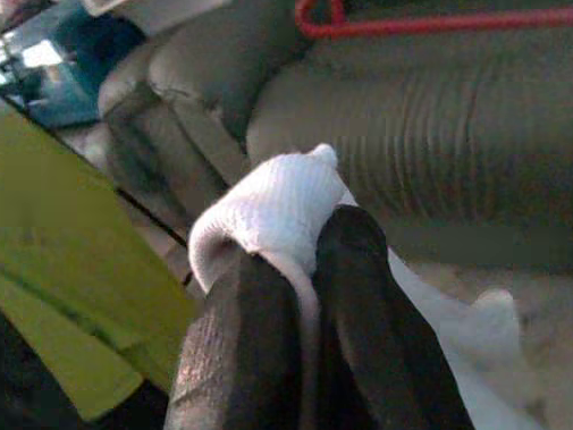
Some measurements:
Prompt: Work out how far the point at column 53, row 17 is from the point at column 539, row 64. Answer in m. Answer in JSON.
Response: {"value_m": 1.018}

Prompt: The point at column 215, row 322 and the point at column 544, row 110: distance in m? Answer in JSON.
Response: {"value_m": 0.608}

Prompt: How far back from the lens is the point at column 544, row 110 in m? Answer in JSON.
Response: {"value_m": 0.563}

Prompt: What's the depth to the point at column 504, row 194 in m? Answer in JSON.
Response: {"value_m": 0.626}

